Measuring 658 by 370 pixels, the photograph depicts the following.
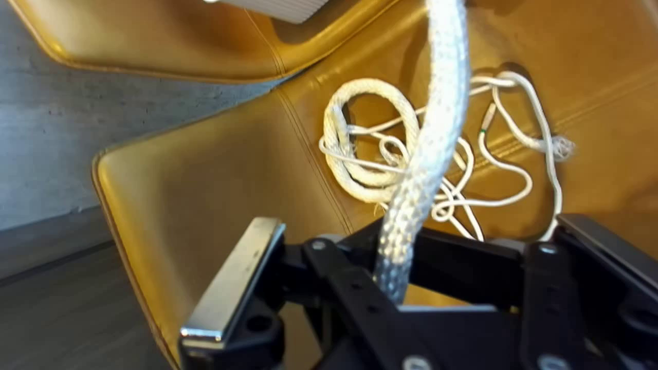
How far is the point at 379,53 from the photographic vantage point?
1.566 feet

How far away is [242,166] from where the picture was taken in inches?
17.12

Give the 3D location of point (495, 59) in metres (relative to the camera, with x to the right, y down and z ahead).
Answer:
(0.188, -0.142, 0.425)

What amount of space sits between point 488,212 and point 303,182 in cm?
23.6

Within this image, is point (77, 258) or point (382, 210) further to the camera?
point (77, 258)

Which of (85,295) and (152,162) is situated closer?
(152,162)

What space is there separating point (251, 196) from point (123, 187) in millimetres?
140

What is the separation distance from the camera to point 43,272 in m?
1.07

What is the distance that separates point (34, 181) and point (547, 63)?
61.8 centimetres

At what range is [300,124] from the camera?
1.671ft

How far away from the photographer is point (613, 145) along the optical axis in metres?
0.40

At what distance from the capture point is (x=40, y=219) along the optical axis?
0.47m

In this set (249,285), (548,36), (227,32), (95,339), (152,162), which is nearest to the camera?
(249,285)

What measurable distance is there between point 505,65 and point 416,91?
4.01 inches

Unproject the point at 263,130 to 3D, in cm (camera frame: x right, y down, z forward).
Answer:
(-8.1, -6.8, 46.9)

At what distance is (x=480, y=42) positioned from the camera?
16.81 inches

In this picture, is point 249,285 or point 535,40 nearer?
point 249,285

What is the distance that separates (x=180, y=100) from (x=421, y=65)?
462 millimetres

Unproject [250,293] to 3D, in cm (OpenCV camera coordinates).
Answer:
(-2.1, 2.8, 9.9)

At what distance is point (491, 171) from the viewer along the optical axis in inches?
17.85

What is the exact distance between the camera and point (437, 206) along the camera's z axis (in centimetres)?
48.2

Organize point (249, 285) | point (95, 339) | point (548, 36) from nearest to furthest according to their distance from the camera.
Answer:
1. point (249, 285)
2. point (548, 36)
3. point (95, 339)

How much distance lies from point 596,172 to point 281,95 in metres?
0.38
